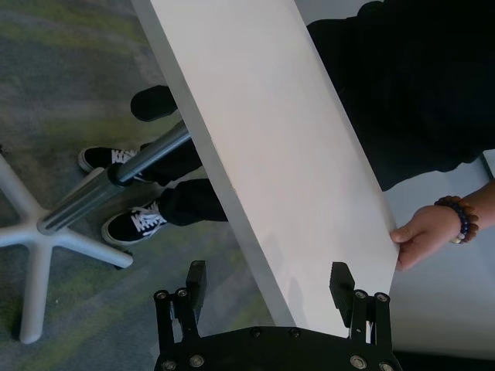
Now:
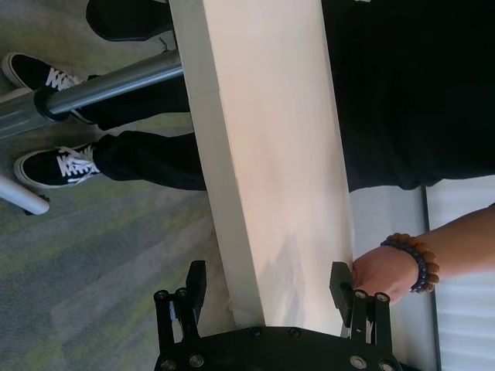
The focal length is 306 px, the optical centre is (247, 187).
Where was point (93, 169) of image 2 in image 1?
[161, 220]
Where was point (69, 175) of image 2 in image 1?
[144, 230]
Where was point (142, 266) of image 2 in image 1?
[220, 299]
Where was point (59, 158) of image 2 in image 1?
[133, 216]
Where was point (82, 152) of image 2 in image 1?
[150, 208]
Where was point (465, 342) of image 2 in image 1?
out of view
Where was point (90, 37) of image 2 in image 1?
hidden
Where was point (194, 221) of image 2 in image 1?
hidden
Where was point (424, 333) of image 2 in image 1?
out of view
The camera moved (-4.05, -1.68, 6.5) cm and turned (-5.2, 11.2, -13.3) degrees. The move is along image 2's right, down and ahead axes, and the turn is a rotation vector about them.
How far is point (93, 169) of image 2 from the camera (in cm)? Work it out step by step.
Match in image 1: (161, 220)
Lens distortion: small
Corrected for the turn = (161, 220) rotated by (5.2, -11.2, 13.3) degrees = (90, 164)
Shift in y = 164 − 169 = -5 px, too small to triangulate
Depth ≈ 86.1 cm
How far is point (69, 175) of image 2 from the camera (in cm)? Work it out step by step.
Match in image 1: (144, 230)
Lens distortion: small
Corrected for the turn = (144, 230) rotated by (5.2, -11.2, 13.3) degrees = (68, 171)
Shift in y = 171 − 175 = -4 px, too small to triangulate
Depth ≈ 82.6 cm
